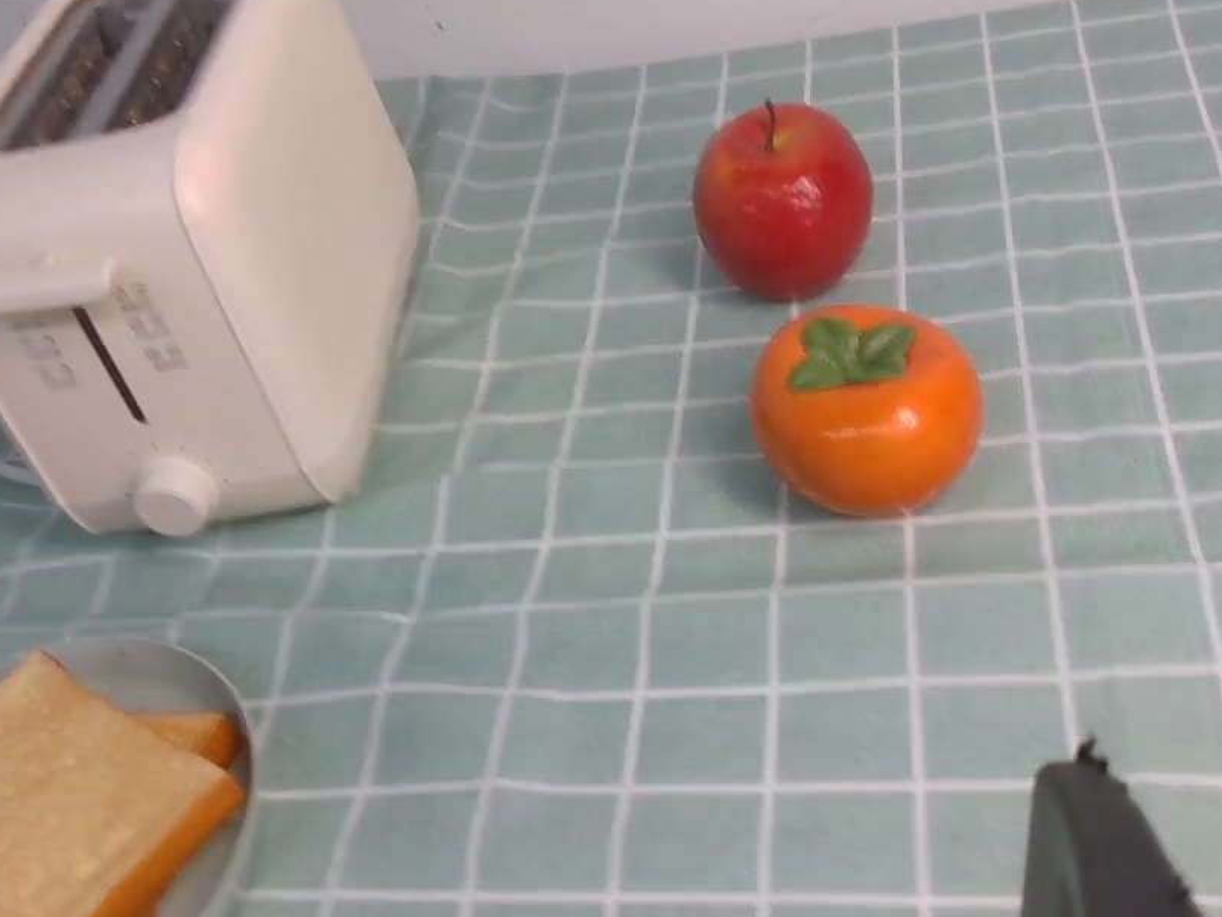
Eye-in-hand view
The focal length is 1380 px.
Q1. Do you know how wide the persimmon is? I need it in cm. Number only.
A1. 8.3

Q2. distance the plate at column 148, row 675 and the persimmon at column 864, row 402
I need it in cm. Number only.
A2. 28.8

